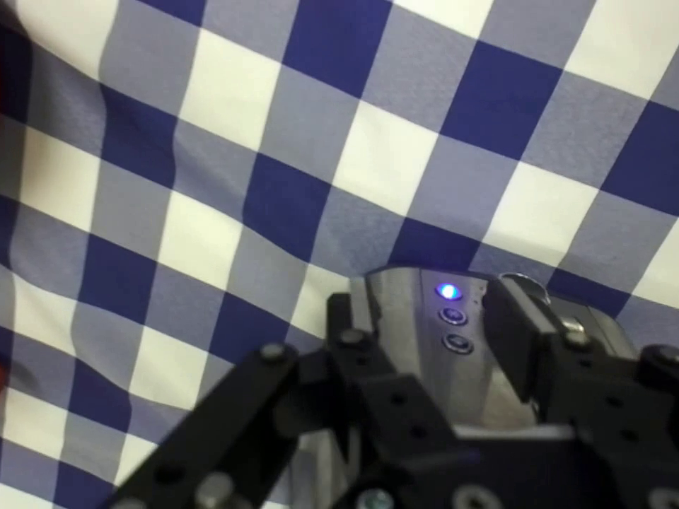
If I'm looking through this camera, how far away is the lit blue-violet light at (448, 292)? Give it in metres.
0.240 m
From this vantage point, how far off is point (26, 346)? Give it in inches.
12.9 in
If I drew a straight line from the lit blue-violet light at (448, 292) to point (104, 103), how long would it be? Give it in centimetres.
19.9 cm
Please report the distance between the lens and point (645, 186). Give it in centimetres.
25.6 cm
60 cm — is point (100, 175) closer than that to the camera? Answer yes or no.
yes
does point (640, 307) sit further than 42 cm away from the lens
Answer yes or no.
no
